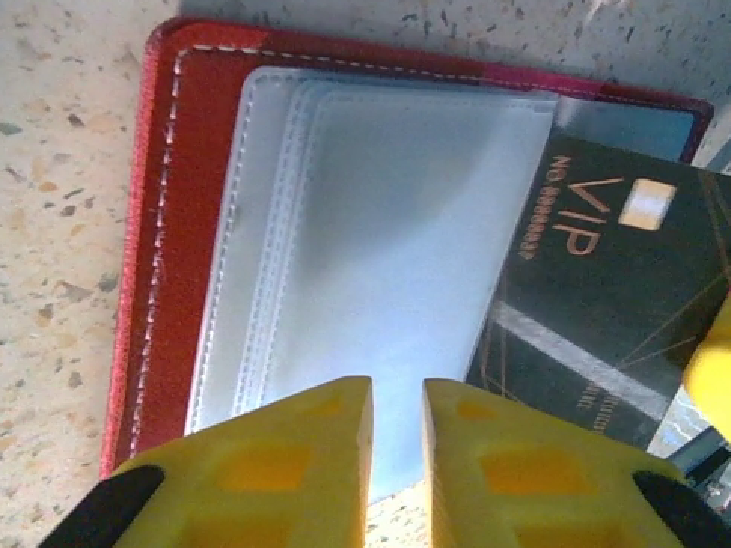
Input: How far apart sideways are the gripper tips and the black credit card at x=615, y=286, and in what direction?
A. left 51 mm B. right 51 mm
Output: B
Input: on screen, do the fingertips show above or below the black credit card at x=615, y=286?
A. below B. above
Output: A
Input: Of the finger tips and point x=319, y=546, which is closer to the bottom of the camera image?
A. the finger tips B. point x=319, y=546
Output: B
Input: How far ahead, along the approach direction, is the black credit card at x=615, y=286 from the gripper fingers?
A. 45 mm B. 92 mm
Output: A
